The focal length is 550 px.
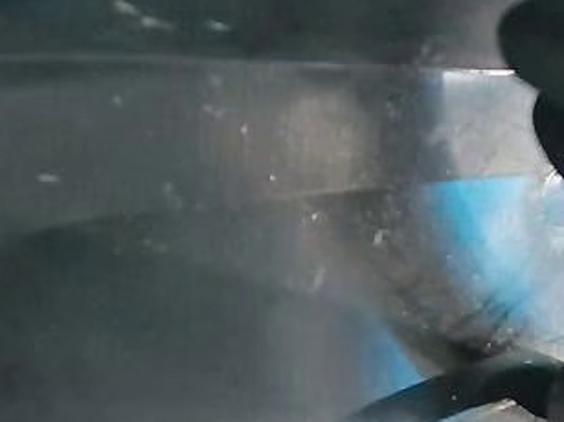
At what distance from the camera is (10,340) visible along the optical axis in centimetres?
12.6

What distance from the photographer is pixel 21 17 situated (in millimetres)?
113

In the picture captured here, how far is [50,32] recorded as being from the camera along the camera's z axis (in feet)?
0.381

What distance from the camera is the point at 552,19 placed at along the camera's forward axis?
6.3 cm

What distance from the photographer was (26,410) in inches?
4.93
